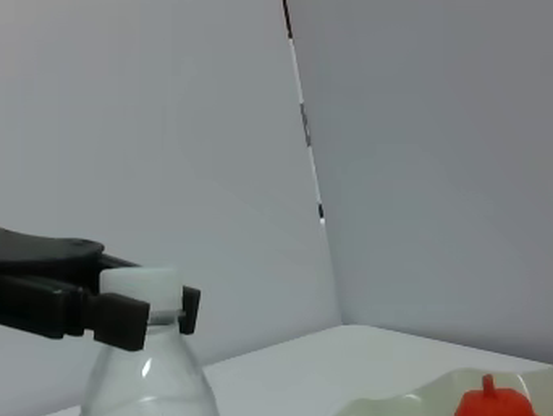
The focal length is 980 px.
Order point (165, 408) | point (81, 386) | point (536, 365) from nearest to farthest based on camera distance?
point (165, 408)
point (536, 365)
point (81, 386)

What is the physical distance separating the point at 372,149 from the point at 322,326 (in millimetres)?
200

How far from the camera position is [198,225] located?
0.925 m

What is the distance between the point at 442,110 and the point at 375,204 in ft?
0.435

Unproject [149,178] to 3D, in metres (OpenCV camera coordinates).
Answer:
(-0.117, -0.027, 0.900)

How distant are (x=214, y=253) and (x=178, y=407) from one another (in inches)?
22.21

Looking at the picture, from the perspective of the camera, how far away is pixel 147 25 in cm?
89.2

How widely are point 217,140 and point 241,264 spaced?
123mm

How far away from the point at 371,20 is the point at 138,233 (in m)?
0.281

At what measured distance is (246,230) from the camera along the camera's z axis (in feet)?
3.115

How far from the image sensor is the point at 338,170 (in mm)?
952

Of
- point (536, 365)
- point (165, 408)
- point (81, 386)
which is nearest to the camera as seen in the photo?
point (165, 408)

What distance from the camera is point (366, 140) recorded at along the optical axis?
90.7 centimetres

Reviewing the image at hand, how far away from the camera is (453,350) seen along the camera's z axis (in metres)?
0.838

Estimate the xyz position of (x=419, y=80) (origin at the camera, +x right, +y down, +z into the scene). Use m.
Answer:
(0.118, -0.106, 0.829)

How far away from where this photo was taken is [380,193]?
0.907 meters

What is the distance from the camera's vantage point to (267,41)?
3.118 ft

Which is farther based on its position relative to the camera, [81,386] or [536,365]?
[81,386]

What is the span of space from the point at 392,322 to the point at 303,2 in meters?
0.315

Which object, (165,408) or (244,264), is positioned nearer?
(165,408)

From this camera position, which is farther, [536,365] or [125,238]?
[125,238]

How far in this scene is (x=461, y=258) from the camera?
32.94 inches

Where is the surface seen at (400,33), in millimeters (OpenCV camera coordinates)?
(103, -146, 837)
